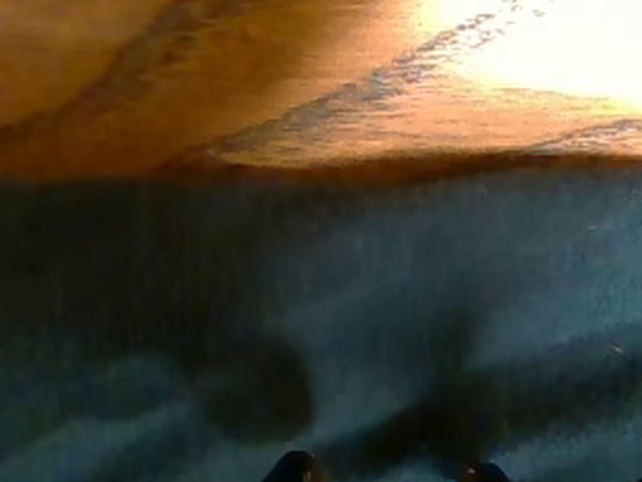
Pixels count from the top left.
Operator: What's the distance to the spot at 569,60 from the camera position?
Robot: 9 cm
Operator: Give me the depth of the spot at 562,459.
Robot: 10 cm
Operator: Can you estimate how far the spot at 387,199 is from the spot at 562,459?
Robot: 4 cm
